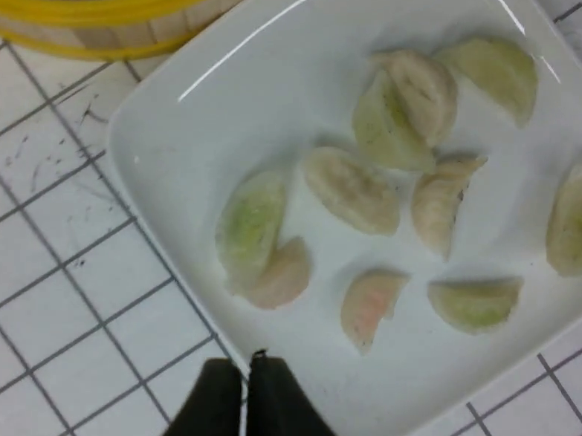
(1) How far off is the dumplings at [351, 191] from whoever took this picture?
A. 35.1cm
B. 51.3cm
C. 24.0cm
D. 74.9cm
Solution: A
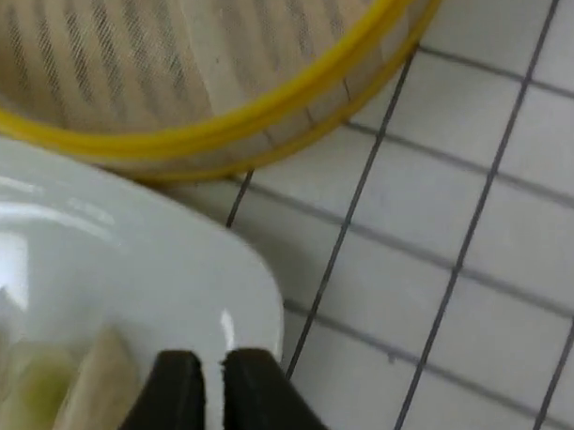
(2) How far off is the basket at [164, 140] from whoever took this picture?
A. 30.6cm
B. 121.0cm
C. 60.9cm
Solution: A
